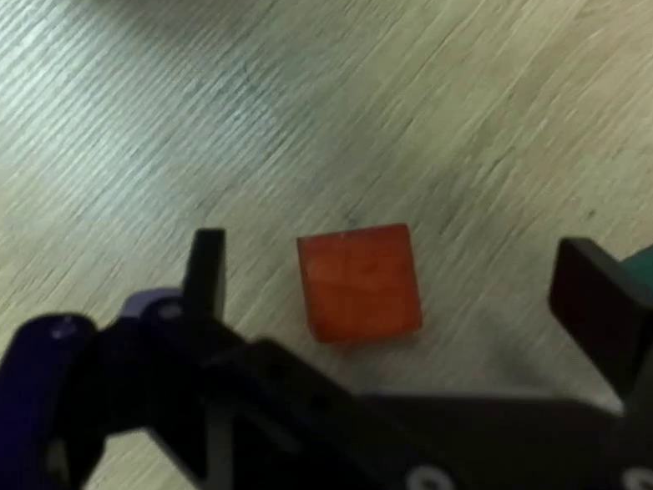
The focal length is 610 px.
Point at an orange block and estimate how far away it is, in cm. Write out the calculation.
Pixel: (356, 262)
Edge pixels: (304, 293), (415, 277)
Span in pixels = sqrt((415 - 304)^2 + (293 - 277)^2) = 112 px
Actual span ≈ 4.1 cm
Depth = focal length * actual span / span in pixels = 610 * 4.1 / 112 = 22.3 cm
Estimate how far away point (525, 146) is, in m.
0.264
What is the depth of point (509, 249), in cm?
25.9
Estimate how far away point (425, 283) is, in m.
0.257
